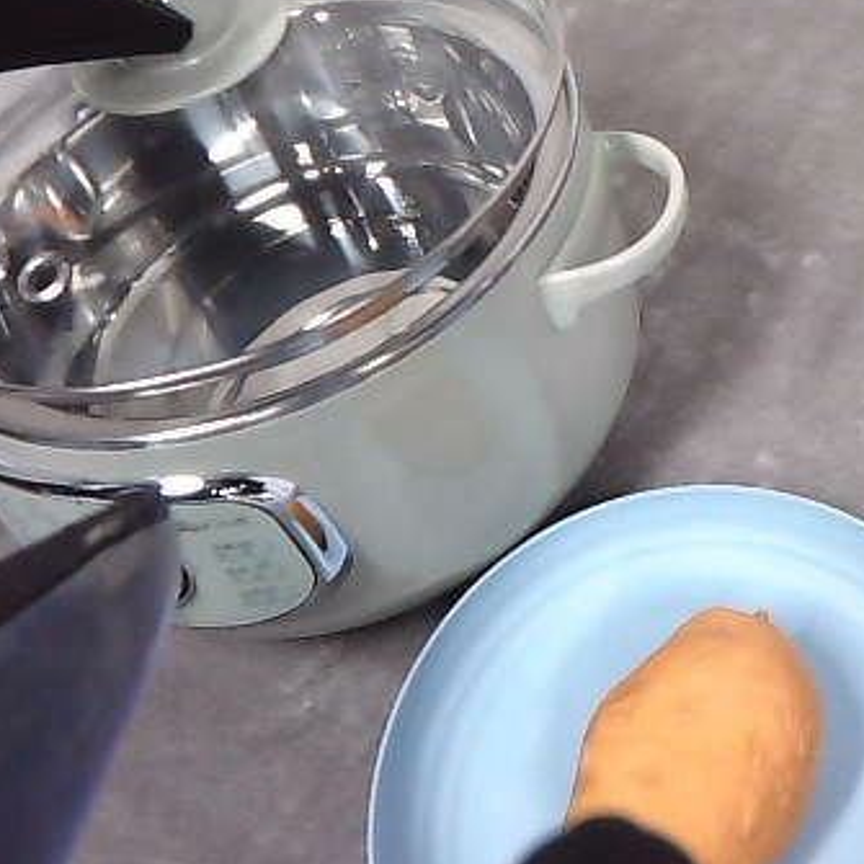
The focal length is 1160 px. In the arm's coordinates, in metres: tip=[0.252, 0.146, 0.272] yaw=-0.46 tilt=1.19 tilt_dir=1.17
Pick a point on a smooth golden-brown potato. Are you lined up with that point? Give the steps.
Smooth golden-brown potato: at (700, 749)
Going straight down, the gripper lands: below the picture
Error right in the picture ≈ 0.005 m
Error up in the picture ≈ 0.065 m
Picture right, in the arm's axes = (cos(yaw), sin(yaw)) = (cos(-0.46), sin(-0.46)) = (0.896, -0.444)
Picture up, in the arm's axes = (-sin(yaw), cos(yaw)) = (0.444, 0.896)
Move = error right * picture right + error up * picture up = 0.005 * (0.896, -0.444) + 0.065 * (0.444, 0.896) = (0.033, 0.056) m
Target = tip + move = (0.252, 0.146) + (0.033, 0.056) = (0.285, 0.202) m
Length of the move = sqrt(0.033^2 + 0.056^2) = 0.065 m
Lined up (within 0.02 m)? 0.065 >= 0.02, so no
